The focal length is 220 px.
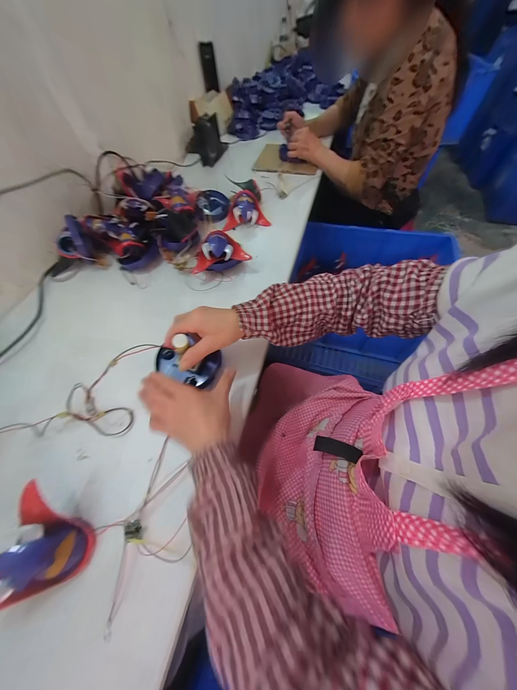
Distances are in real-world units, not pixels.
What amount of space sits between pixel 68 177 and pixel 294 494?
34.70 inches

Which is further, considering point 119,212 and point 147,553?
point 119,212

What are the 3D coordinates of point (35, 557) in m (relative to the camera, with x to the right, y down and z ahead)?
(-0.248, 0.235, 0.242)

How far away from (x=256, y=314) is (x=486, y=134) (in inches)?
108.85

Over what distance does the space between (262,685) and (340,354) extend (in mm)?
741

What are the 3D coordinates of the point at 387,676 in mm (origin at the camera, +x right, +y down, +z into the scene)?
(81, 206, 136)

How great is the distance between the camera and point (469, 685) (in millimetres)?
123

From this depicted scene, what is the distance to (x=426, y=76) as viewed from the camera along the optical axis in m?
0.523

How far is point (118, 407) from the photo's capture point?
37.1 cm

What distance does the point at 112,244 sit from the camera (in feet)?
1.827

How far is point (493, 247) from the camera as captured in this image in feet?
5.167

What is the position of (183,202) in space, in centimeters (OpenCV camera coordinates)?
(-18.0, -34.3, 52.6)

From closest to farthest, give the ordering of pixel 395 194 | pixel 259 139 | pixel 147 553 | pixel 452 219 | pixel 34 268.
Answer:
pixel 147 553 < pixel 34 268 < pixel 395 194 < pixel 259 139 < pixel 452 219

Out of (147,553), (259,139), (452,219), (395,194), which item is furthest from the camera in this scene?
(452,219)

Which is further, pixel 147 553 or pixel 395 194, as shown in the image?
pixel 395 194

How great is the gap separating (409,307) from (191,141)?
3.290 feet

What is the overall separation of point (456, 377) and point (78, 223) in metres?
0.736

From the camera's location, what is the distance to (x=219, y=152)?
833 mm

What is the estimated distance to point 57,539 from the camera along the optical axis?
0.259 metres

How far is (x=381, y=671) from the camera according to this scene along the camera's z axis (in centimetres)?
13.8

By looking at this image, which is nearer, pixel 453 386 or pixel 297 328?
pixel 453 386

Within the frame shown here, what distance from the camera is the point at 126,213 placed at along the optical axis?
545mm

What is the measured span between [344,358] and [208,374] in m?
0.574
